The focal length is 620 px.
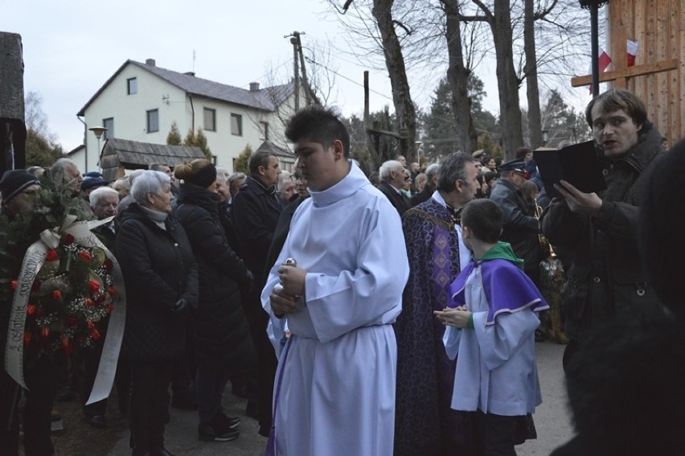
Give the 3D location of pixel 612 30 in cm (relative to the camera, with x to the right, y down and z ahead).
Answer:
(472, -346, 1094)

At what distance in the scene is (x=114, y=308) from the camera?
14.1 ft

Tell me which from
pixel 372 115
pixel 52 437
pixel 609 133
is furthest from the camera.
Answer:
pixel 372 115

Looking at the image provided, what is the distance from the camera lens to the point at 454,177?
14.1 feet

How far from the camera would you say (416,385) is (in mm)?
3922

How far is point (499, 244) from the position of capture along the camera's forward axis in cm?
389

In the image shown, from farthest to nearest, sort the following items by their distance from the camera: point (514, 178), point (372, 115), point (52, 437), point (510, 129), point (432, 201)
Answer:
1. point (372, 115)
2. point (510, 129)
3. point (514, 178)
4. point (52, 437)
5. point (432, 201)

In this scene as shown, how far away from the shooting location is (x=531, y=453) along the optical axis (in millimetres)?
4617

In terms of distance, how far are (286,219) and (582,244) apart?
6.45 feet

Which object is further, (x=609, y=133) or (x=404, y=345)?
(x=404, y=345)

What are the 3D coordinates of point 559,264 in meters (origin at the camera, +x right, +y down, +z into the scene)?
(2.78, 0.48, 8.02)

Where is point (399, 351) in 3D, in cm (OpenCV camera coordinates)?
(37, 79, 404)

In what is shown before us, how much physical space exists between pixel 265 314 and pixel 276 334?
7.42 feet

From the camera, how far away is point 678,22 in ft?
34.0

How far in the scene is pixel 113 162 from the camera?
48.5 feet

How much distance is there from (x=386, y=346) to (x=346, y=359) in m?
0.21

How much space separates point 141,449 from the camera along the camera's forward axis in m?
4.36

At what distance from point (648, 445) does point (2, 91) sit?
5.07m

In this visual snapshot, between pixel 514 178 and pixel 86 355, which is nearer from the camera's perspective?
pixel 86 355

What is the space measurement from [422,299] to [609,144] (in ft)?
5.23

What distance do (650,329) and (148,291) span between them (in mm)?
3839

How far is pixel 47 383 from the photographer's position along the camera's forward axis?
3939mm

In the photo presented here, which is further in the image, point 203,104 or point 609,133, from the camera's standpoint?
point 203,104
